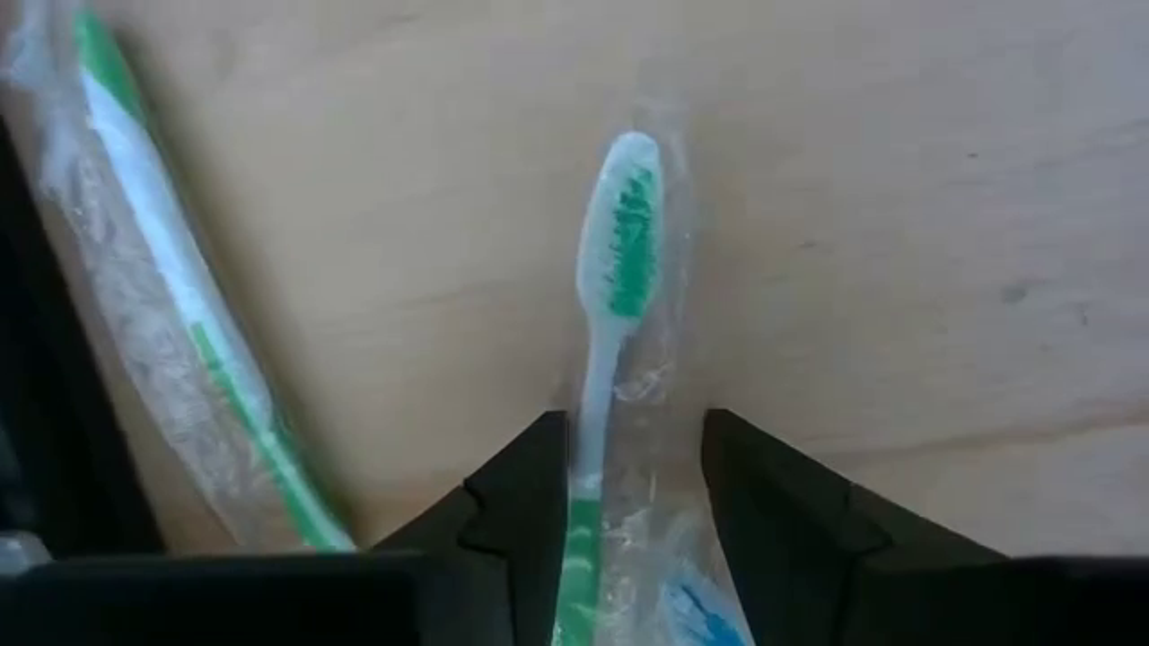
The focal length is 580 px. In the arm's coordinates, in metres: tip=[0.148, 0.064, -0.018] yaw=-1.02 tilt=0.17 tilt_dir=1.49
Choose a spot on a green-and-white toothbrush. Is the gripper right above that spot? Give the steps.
Green-and-white toothbrush: at (620, 252)
Going straight down, the gripper lands at: (632, 430)
Offset right in the picture ≈ -0.002 m
Offset up in the picture ≈ 0.034 m
Picture right, in the arm's axes = (cos(yaw), sin(yaw)) = (cos(-1.02), sin(-1.02)) = (0.523, -0.852)
Picture up, in the arm's axes = (-sin(yaw), cos(yaw)) = (0.852, 0.523)
Move = offset right * picture right + offset up * picture up = -0.002 * (0.523, -0.852) + 0.034 * (0.852, 0.523) = (0.028, 0.019) m
New position = tip + move = (0.148, 0.064) + (0.028, 0.019) = (0.176, 0.083) m
Distance to move = sqrt(0.028^2 + 0.019^2) = 0.034 m
Lined up (within 0.02 m)? 0.034 >= 0.02, so no
